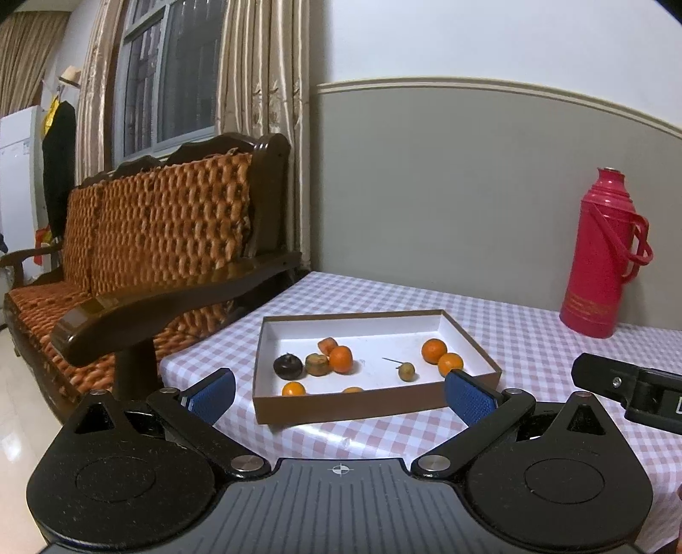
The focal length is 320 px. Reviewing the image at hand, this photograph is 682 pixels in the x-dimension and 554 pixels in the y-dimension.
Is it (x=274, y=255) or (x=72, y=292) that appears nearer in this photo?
(x=274, y=255)

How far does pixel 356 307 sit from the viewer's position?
694mm

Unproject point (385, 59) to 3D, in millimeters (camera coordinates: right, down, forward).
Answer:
(123, -646, 698)

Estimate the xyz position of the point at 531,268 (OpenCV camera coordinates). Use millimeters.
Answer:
(478, -63, 698)

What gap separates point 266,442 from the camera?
0.377 m

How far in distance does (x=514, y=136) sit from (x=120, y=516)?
85.3cm

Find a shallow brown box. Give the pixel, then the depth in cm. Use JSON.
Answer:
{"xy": [341, 407], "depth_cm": 35.9}

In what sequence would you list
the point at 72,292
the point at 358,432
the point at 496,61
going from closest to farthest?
the point at 358,432
the point at 496,61
the point at 72,292

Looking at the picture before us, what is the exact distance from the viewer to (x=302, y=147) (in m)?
0.804

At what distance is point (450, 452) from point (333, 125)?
0.898 metres

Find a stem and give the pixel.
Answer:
[393, 360]

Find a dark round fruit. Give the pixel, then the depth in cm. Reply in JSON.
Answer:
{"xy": [289, 365], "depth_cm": 43.3}

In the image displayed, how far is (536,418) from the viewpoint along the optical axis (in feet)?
0.263

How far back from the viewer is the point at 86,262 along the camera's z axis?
1.160m

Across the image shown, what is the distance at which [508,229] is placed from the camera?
697 millimetres

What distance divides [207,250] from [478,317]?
701 mm

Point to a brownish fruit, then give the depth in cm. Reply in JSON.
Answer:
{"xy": [316, 365], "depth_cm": 44.6}

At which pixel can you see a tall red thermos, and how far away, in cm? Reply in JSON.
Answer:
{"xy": [601, 256], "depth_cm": 49.2}

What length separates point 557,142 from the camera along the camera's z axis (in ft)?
1.879

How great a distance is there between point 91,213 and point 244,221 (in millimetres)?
1053

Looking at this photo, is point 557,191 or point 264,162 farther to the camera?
point 264,162

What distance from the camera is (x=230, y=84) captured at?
787 millimetres
